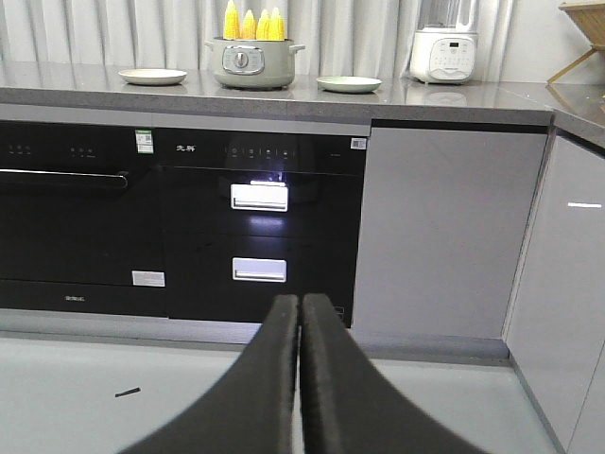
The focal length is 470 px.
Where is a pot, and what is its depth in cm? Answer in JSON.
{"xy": [244, 63], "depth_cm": 130.0}
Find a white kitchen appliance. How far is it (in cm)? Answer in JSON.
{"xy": [444, 49], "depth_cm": 155.5}
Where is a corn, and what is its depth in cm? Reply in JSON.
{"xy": [249, 28], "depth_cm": 144.9}
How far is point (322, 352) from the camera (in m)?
0.09
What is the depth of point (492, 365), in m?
1.52
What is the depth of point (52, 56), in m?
1.87
